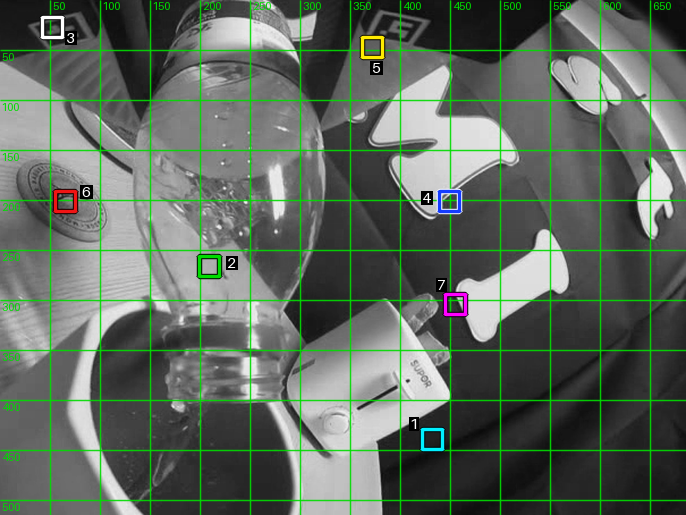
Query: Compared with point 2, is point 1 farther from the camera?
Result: yes
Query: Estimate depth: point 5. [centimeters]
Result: about 9 centimetres
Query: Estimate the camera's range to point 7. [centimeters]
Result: about 76 centimetres
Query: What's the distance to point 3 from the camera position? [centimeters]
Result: about 5 centimetres
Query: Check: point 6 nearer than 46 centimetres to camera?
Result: yes
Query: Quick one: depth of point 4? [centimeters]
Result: about 72 centimetres
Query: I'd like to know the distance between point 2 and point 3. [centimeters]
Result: about 8 centimetres
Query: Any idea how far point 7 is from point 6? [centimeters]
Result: about 72 centimetres
